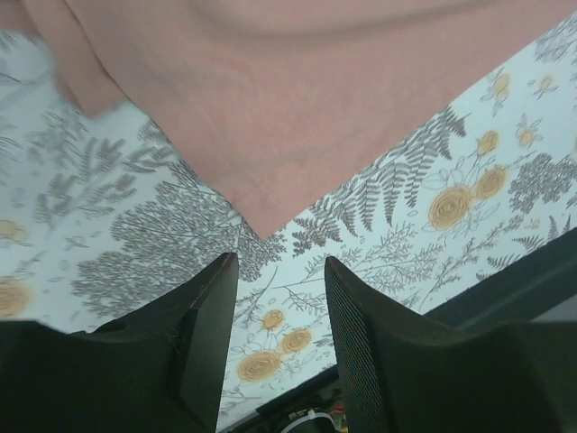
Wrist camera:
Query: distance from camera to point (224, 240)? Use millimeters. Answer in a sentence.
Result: Measured from the camera, point (224, 240) is 243 millimeters away.
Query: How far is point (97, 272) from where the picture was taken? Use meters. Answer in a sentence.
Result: Point (97, 272) is at a depth of 0.226 meters.
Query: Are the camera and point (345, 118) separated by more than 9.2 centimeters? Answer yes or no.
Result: Yes.
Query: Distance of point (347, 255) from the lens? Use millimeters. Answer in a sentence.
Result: The distance between the lens and point (347, 255) is 284 millimeters.
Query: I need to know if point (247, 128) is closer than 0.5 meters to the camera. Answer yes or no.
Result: Yes.
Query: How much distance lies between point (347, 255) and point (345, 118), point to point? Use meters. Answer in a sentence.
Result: Taking depth into account, point (347, 255) and point (345, 118) are 0.111 meters apart.
